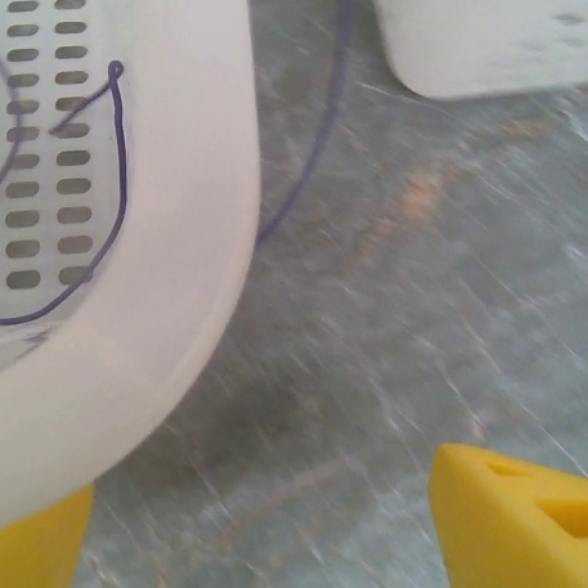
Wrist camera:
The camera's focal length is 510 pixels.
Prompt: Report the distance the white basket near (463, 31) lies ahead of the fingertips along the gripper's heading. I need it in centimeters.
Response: about 6 cm

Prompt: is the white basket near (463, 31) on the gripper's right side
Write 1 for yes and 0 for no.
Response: 1

